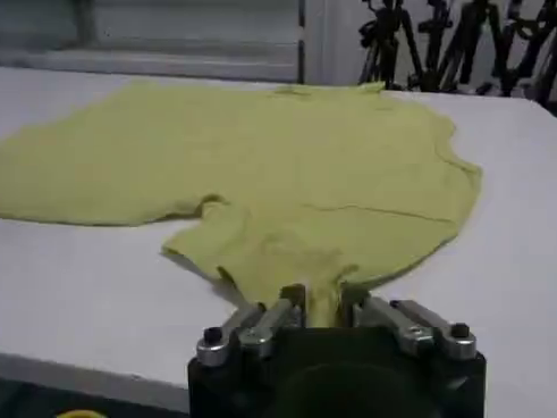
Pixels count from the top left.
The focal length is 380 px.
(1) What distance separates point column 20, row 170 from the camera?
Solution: about 40.2cm
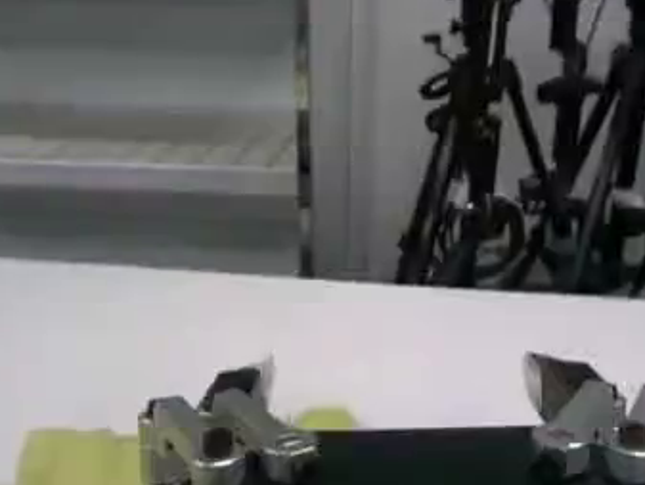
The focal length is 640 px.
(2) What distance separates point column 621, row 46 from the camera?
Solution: about 98.6cm
